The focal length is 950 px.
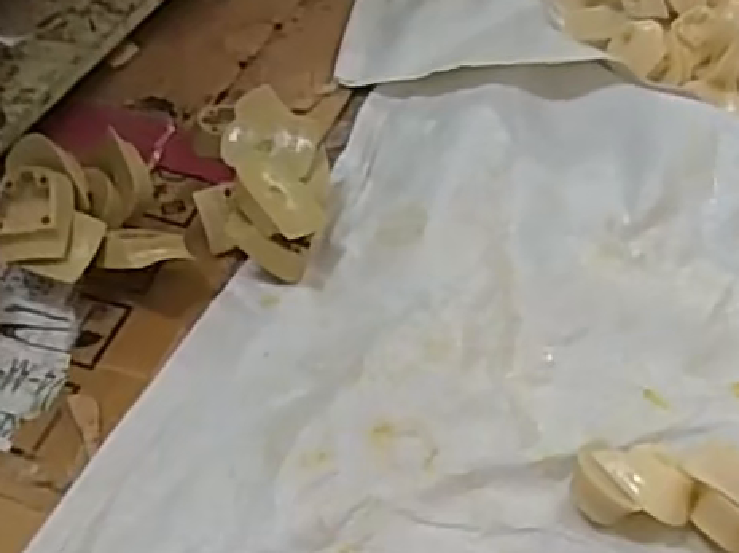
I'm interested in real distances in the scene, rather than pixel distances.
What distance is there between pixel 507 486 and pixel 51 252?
26.9 centimetres

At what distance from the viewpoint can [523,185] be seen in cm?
61.0

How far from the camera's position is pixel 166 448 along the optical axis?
47.6cm

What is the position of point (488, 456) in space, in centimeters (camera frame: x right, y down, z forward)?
(6.0, 9.0, 47.0)

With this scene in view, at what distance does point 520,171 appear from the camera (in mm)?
620

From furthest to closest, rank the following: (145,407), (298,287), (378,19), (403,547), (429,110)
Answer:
(378,19) > (429,110) > (298,287) > (145,407) > (403,547)

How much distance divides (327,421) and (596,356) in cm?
15.8

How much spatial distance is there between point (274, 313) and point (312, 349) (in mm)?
41

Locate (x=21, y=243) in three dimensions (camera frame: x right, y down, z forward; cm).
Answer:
(-18.5, -1.8, 51.3)

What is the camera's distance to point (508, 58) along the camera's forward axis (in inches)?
26.63

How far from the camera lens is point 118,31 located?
64.7 centimetres

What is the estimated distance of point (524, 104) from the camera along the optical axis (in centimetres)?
67.1

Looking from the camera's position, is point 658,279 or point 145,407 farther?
point 658,279

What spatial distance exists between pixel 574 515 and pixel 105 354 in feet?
0.851

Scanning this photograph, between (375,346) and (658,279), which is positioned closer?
(375,346)

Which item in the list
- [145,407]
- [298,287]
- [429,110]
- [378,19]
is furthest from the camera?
[378,19]

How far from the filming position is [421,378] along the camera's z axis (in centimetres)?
49.1

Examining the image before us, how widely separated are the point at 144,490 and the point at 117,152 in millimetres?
206

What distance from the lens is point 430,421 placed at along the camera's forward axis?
1.566ft

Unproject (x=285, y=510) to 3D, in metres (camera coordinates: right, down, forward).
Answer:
(-0.039, 0.111, 0.448)

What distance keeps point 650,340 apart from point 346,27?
1.177ft

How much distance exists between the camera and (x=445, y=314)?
518 mm

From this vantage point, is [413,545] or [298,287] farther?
[298,287]
